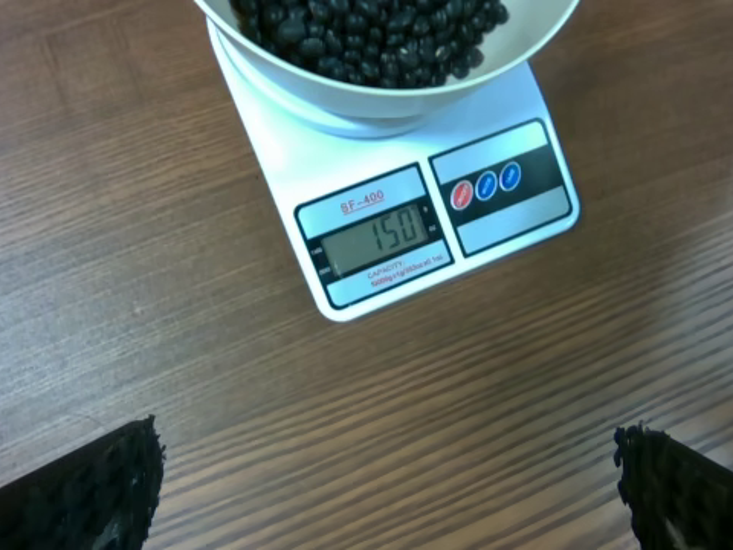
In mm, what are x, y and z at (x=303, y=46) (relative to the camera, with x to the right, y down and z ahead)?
(-27, -98, 214)

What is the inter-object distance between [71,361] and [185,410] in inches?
2.36

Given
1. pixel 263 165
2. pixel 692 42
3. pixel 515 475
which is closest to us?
pixel 263 165

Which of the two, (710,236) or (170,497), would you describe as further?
(710,236)

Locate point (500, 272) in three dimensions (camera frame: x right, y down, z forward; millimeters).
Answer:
(75, -1, 274)

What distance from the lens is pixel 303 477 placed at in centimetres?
25.8

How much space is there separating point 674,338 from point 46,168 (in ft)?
1.164

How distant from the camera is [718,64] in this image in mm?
295

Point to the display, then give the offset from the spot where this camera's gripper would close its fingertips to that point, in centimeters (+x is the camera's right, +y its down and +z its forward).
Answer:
(376, 242), offset (-0.1, -5.0, 15.6)

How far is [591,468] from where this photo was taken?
0.270m

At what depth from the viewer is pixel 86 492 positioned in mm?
74

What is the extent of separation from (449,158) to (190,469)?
0.205 m

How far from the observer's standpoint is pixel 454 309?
270mm

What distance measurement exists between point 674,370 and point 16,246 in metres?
0.361

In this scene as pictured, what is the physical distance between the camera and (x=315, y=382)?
10.31 inches

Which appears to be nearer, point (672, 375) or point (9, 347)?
point (9, 347)

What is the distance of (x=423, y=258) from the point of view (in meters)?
0.254

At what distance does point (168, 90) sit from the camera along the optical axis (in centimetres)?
26.7
